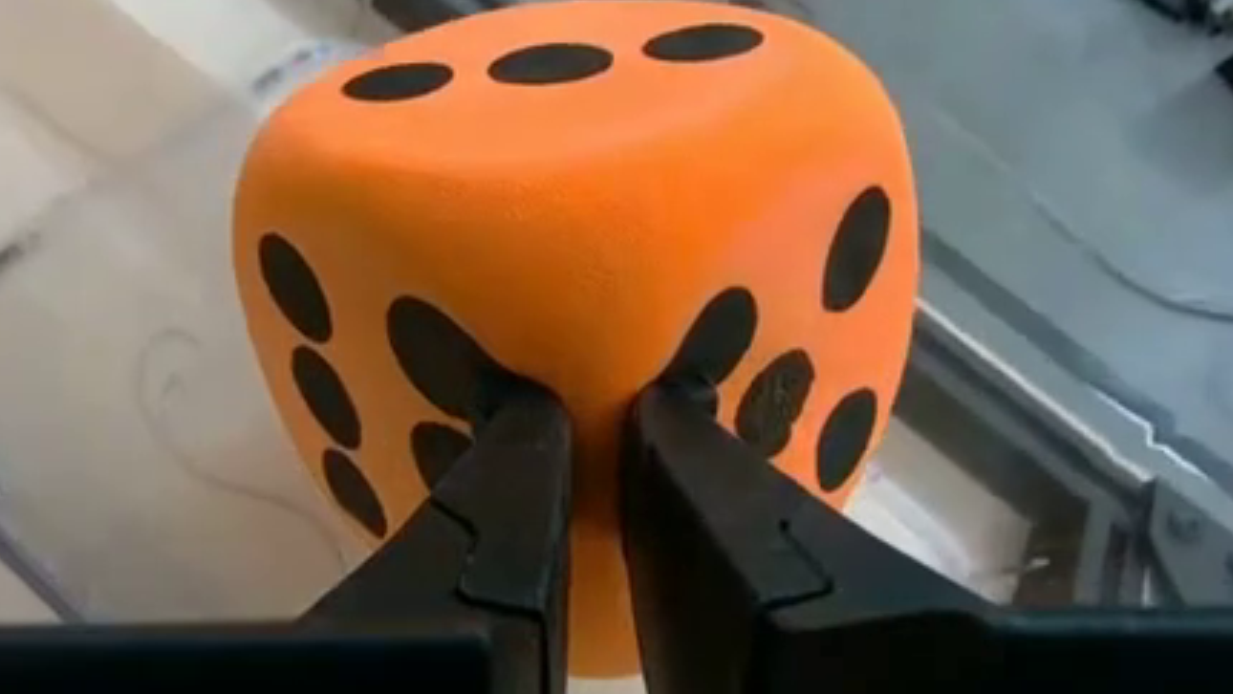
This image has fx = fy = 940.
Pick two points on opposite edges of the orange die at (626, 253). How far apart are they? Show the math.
Physical span: about 10.1 cm
Endpoints: (326, 490), (862, 67)
Span in pixels = sqrt((862 - 326)^2 + (490 - 67)^2) = 683 px
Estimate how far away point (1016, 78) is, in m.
1.976
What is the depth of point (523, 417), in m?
0.094
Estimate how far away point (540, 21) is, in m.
0.149
